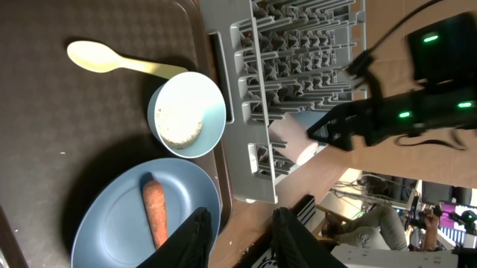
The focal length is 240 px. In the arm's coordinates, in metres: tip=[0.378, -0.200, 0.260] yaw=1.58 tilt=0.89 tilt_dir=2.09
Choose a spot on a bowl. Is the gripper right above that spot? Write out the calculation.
Bowl: pixel (191, 93)
Going straight down, the gripper lands at: (69, 151)
Offset right in the picture ~ 0.154 m
Offset up in the picture ~ 0.077 m
Picture right, in the arm's axes = (cos(yaw), sin(yaw)) = (cos(1.58), sin(1.58)) = (-0.009, 1.000)
Picture up, in the arm's axes = (-sin(yaw), cos(yaw)) = (-1.000, -0.009)
Move = offset right * picture right + offset up * picture up = 0.154 * (-0.009, 1.000) + 0.077 * (-1.000, -0.009) = (-0.078, 0.153) m
Goal = tip + move = (0.378, -0.200) + (-0.078, 0.153) = (0.300, -0.047) m
Distance to move = sqrt((-0.078)**2 + 0.153**2) = 0.172 m
Lined up (within 0.02 m)? 0.172 >= 0.02, so no
